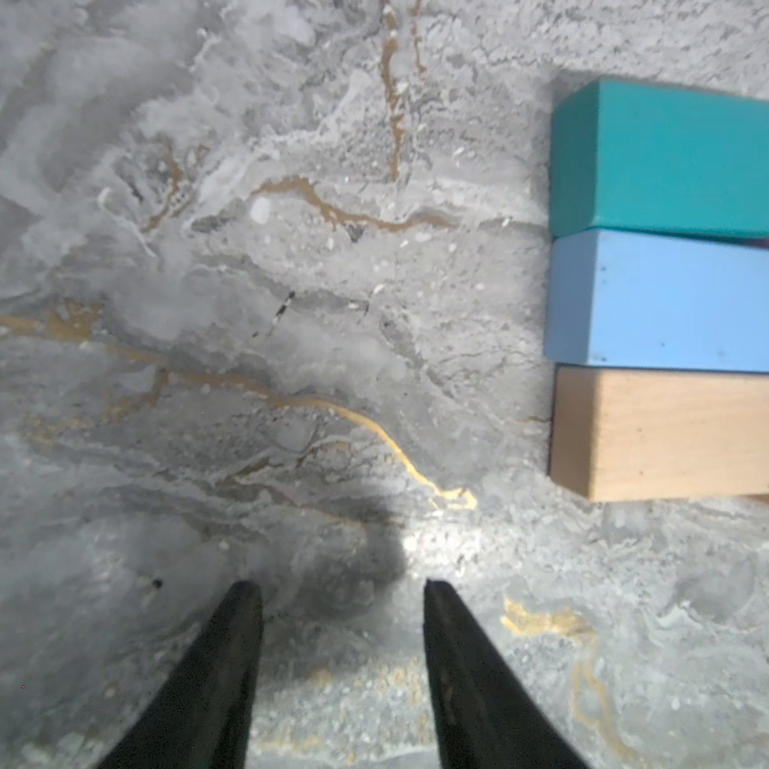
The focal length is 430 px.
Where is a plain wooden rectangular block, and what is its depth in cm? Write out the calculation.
Position in the image: (654, 434)
Edge pixels: (665, 497), (671, 372)
Size in pixels = √((671 - 665)² + (497 - 372)²) = 125 px
True size ≈ 2.8 cm
Depth = focal length × true size / size in pixels = 430 × 2.8 / 125 = 9.6 cm
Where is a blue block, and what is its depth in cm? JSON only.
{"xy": [654, 300], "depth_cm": 9.8}
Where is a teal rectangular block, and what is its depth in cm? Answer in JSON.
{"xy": [675, 161], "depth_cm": 9.7}
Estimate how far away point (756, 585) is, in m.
0.133
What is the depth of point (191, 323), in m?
0.091
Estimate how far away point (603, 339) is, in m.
0.096
